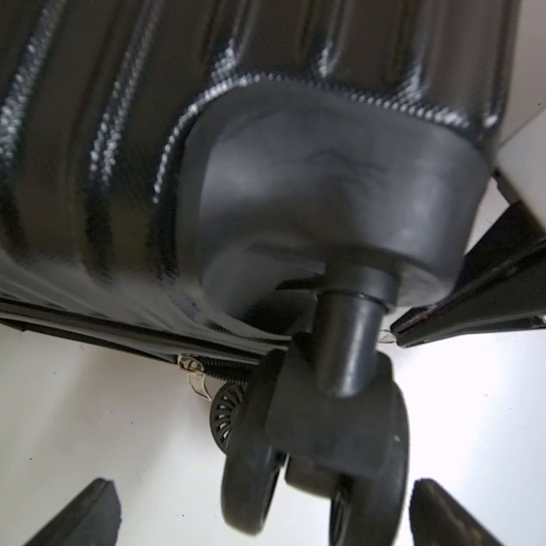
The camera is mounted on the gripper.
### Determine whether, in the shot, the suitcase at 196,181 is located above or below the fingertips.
above

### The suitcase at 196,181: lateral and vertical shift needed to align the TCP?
left by 1 cm, then up by 8 cm

